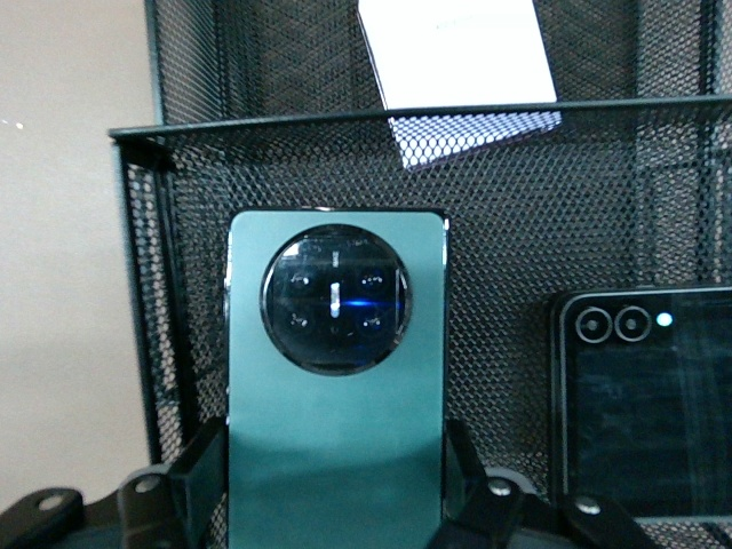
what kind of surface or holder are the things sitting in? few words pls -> Black metal mesh trays
Work out how far the green phone at (334, 383) is from the camera's viewpoint. -> 14.0 centimeters
In this picture, how far from the camera is pixel (658, 248)? -> 27.3 centimeters
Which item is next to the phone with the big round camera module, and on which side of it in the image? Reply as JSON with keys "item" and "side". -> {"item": "black phone", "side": "right"}
The black phone at (646, 402) or pixel (56, 168): which one is farther away from the camera? -> Pixel (56, 168)
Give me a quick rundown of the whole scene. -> A green phone with a large round camera module is between the black gripper fingers, in front of a black mesh organizer. A black phone lies to its right, and a white paper-like item sits in the mesh section above. A plain beige surface is visible on the left.
